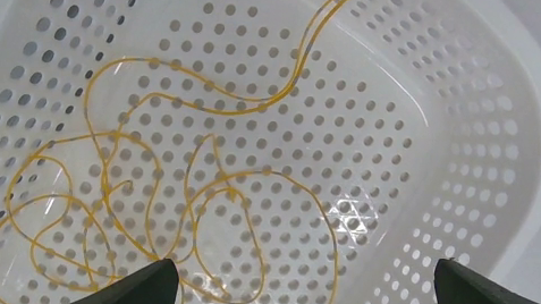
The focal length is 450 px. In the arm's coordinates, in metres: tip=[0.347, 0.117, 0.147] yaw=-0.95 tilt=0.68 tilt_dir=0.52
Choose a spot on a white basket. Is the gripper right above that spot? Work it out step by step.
White basket: at (421, 124)
Going straight down, the gripper lands at: (289, 204)
Error right in the image ≈ 0.081 m
Error up in the image ≈ 0.049 m
Image right, in the arm's axes = (cos(yaw), sin(yaw)) = (cos(-0.95), sin(-0.95)) = (0.582, -0.813)
Image up, in the arm's axes = (-sin(yaw), cos(yaw)) = (0.813, 0.582)
Move = error right * image right + error up * image up = 0.081 * (0.582, -0.813) + 0.049 * (0.813, 0.582) = (0.087, -0.037) m
Goal = tip + move = (0.347, 0.117) + (0.087, -0.037) = (0.434, 0.080) m
Length of the move = sqrt(0.087^2 + (-0.037)^2) = 0.095 m
Lined up (within 0.02 m)? 0.095 >= 0.02, so no
